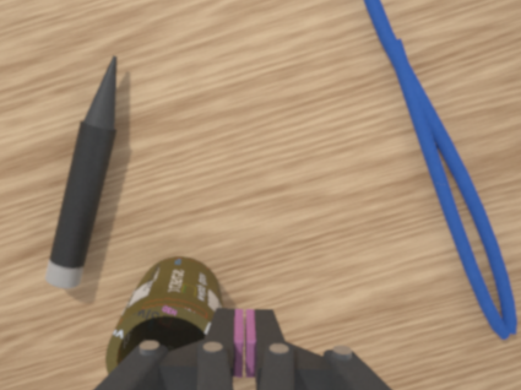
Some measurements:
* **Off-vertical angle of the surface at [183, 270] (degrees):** 3
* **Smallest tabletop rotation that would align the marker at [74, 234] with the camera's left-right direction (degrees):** 73
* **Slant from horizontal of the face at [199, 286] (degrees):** 88
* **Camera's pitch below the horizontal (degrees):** 78
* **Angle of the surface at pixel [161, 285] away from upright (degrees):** 1
